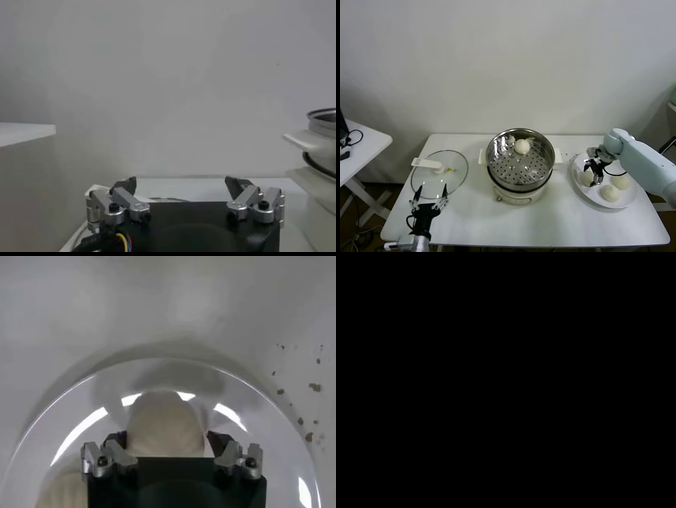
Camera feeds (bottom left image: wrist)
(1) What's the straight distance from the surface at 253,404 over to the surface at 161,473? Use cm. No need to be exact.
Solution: 13
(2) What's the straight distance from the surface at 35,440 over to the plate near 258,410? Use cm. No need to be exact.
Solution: 23
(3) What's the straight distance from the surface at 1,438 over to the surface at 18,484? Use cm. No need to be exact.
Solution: 5
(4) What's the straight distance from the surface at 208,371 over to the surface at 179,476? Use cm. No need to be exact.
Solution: 12
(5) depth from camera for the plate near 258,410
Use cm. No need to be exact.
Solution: 23
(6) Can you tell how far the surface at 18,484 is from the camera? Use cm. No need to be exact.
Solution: 21
